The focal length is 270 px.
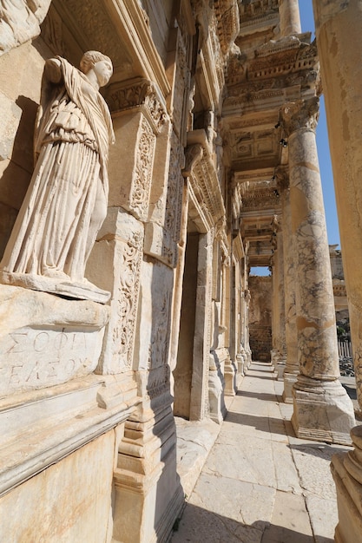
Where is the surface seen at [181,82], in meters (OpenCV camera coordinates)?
(0.01, -2.49, 3.54)

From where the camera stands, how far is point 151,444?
207 cm

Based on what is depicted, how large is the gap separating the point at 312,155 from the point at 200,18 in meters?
3.53

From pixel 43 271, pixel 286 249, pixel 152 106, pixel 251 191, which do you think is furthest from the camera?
pixel 251 191

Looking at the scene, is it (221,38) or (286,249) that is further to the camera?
(286,249)

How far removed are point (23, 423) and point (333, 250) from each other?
2511 cm

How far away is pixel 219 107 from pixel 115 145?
5158 mm

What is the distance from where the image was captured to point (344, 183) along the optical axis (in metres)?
2.03

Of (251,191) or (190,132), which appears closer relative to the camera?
(190,132)

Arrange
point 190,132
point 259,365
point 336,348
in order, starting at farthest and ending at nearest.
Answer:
point 259,365, point 336,348, point 190,132

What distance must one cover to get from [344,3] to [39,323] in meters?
3.43

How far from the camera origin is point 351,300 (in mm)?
1936

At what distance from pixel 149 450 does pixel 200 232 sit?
3791 millimetres

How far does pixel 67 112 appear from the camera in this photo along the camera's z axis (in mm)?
1683

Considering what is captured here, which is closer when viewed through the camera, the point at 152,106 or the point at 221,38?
the point at 152,106

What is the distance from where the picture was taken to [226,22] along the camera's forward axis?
209 inches

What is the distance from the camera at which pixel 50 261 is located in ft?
4.92

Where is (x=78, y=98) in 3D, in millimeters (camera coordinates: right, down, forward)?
(-675, -1141, 1765)

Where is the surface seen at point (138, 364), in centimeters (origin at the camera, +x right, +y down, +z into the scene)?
(-36, 79, 227)

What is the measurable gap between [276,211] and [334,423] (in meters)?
9.42

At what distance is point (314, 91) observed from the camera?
6500 mm

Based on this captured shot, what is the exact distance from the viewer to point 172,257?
287 centimetres

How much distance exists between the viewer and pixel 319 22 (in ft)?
8.14
